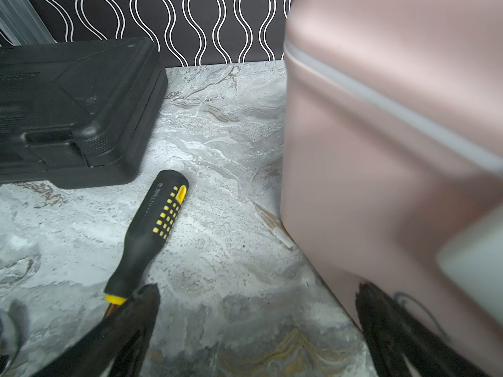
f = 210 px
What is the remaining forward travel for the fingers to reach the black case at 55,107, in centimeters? About 11.8cm.
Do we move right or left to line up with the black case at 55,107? left
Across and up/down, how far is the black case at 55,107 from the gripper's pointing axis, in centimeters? It's 17.0cm left and 5.8cm up in the gripper's frame.
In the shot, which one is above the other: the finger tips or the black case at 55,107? In the shot, the black case at 55,107 is above the finger tips.
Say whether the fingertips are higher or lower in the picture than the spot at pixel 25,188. In the picture, the fingertips appear lower than the spot at pixel 25,188.
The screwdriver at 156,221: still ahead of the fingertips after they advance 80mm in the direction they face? no
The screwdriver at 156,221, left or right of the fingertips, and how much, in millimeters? 76mm left, approximately.
